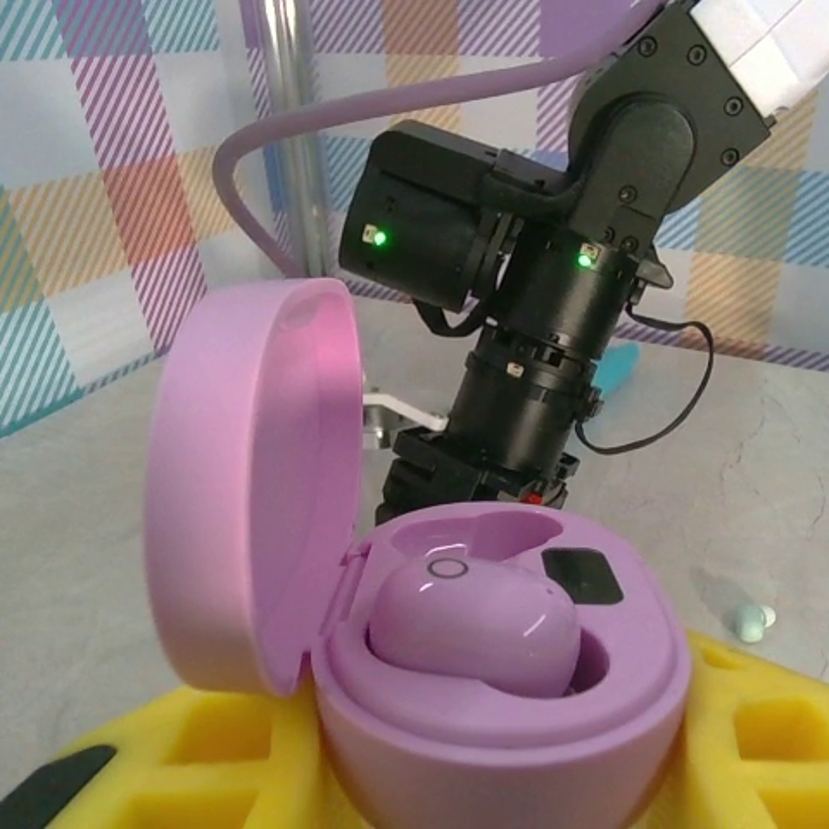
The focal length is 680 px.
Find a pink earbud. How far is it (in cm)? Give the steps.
Position in the image: (494, 622)
Opposite edges: (377, 597), (578, 645)
Apparent span = √((578 - 377)² + (645 - 597)²) = 207 px
Actual span ≈ 2.0 cm
Depth = focal length · actual span / apparent span = 680 · 2.0 / 207 = 6.6 cm
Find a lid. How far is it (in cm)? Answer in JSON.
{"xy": [249, 543], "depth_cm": 5.2}
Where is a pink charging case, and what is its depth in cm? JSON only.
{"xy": [244, 505], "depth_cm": 5.0}
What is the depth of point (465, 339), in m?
0.686
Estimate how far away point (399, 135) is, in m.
0.271
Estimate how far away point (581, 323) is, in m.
0.290
